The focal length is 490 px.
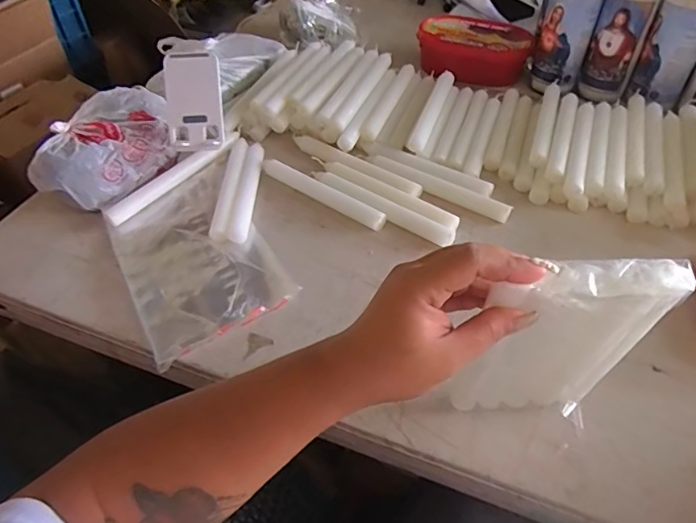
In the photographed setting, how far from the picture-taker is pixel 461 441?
0.420 metres

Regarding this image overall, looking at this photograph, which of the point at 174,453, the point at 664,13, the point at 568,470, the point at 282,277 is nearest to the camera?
the point at 174,453

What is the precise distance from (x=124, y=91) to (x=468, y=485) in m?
0.609

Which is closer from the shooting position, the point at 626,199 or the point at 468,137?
the point at 626,199

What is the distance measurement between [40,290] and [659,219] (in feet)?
2.354

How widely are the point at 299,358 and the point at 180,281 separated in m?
0.272

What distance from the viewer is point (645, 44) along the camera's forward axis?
70.5 centimetres

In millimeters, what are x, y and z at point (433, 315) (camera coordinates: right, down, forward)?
(48, 30, 276)

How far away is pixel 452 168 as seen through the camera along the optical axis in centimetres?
63.5

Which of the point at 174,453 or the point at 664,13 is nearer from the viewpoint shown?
the point at 174,453

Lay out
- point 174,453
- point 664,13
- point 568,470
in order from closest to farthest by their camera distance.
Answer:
point 174,453
point 568,470
point 664,13

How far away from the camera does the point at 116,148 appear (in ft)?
2.030

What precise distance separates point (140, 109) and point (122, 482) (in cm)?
49.6

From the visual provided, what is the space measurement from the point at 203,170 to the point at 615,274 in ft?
1.743

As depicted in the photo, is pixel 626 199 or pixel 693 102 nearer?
pixel 626 199

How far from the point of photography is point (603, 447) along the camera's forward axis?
415mm

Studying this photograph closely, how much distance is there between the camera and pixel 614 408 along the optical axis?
1.418ft

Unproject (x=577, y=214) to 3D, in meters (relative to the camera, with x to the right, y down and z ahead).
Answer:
(0.283, -0.059, 0.594)

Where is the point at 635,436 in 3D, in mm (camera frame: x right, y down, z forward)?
(245, 148, 419)

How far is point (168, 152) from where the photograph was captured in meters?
0.667

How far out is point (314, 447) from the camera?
0.868 m

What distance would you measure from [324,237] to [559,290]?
349 millimetres

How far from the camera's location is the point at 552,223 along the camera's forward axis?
58.7 cm
